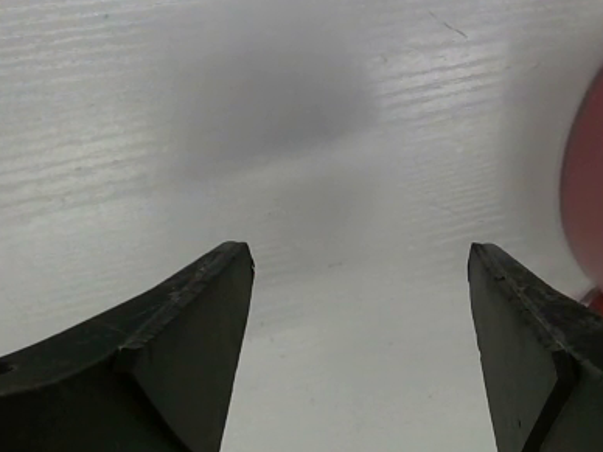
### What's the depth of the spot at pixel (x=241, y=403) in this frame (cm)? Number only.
24.1

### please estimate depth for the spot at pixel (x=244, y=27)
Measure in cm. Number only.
17.2

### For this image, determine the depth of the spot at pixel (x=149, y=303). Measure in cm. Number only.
10.8

